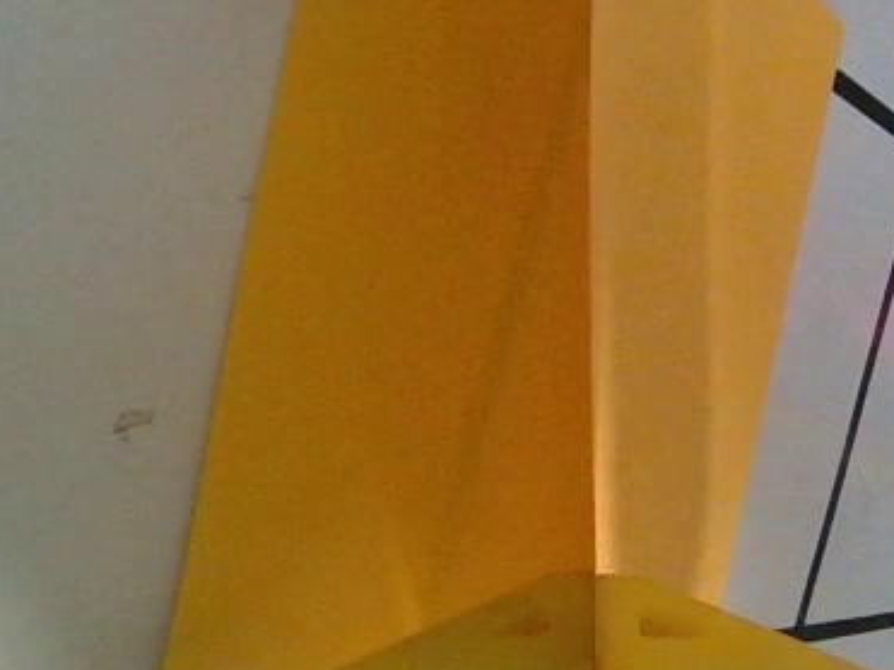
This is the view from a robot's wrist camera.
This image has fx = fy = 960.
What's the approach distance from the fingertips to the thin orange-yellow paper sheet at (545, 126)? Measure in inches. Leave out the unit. 1.6
